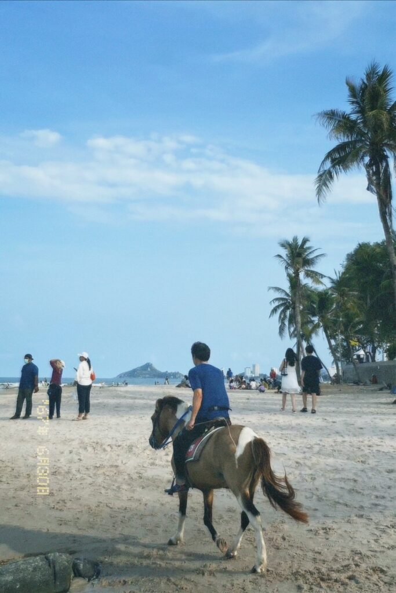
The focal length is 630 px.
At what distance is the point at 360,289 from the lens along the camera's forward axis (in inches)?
1976

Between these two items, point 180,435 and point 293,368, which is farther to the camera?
point 293,368

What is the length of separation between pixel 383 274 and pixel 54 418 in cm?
3651

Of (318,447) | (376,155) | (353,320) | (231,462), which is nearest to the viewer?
(231,462)

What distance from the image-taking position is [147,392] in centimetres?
3450

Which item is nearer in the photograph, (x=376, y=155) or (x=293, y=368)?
(x=293, y=368)

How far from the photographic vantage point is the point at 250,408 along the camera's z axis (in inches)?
840

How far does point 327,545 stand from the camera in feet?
21.9

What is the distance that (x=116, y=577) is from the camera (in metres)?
6.02

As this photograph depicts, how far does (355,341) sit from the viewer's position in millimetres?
72938

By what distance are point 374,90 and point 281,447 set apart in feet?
63.1

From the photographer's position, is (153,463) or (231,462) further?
(153,463)

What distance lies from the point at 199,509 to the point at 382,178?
71.5 ft

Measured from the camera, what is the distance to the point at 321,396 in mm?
34969

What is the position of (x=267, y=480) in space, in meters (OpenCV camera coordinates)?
(0.66, 1.74, 5.96)

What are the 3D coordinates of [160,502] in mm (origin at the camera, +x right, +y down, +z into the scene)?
(-511, 2845, 8680)

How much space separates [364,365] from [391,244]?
37.5 meters

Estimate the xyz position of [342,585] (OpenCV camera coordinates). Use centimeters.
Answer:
(127, 254, 554)

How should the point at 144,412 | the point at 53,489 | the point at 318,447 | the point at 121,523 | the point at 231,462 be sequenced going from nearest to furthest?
the point at 231,462 → the point at 121,523 → the point at 53,489 → the point at 318,447 → the point at 144,412

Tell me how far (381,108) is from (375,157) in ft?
6.65

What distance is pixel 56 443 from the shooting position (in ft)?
43.0

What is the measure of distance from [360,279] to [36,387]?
37.2 m

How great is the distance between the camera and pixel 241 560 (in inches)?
247
